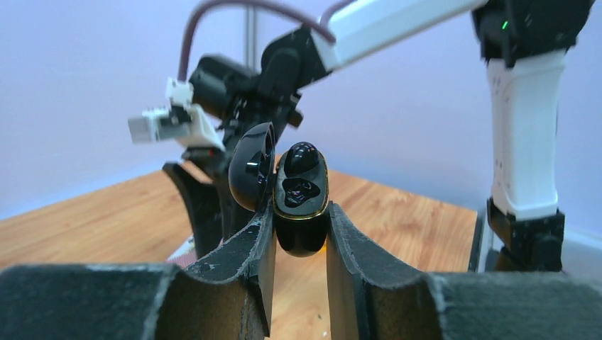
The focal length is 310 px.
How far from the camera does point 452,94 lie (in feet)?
2.254

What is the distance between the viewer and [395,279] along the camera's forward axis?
2.65 inches

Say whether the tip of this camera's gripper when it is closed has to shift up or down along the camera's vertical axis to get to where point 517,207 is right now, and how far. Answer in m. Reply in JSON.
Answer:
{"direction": "down", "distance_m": 0.025}

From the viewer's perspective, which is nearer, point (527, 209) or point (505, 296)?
point (505, 296)

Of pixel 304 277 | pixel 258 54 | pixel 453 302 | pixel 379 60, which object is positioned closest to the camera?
pixel 453 302

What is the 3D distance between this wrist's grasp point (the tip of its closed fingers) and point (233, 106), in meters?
0.196

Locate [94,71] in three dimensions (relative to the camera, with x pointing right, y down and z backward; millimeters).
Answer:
(-420, -202, -600)

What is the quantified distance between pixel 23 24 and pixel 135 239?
39.9 centimetres

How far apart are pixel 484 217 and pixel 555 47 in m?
0.481

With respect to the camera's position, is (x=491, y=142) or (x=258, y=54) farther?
(x=258, y=54)

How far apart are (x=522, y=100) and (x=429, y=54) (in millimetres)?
409

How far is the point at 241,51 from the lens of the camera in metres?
0.917

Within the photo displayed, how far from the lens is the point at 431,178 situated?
76.5 cm

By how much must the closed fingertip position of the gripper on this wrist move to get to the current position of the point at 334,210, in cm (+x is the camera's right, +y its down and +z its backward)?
(1.4, -0.1, 1.6)

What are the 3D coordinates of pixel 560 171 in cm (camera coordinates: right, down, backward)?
(52.5, -0.3, -62.7)

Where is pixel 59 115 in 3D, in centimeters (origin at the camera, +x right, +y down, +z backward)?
(-46.4, -10.9, -57.1)

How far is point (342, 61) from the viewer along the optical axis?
31.8 cm

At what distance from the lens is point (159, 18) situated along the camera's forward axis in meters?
0.682

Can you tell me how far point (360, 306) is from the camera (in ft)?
0.198

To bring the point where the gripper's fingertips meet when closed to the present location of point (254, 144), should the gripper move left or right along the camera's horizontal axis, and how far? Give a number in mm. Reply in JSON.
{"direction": "left", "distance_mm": 20}

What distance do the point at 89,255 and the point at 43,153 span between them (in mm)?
251

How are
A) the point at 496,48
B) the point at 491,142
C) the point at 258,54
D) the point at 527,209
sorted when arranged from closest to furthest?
the point at 496,48
the point at 527,209
the point at 491,142
the point at 258,54

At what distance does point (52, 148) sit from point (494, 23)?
0.733m

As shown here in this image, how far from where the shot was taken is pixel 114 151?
67.5 centimetres

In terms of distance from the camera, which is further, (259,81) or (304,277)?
(304,277)

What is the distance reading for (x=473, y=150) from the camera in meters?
0.697

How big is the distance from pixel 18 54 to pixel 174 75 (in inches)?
11.64
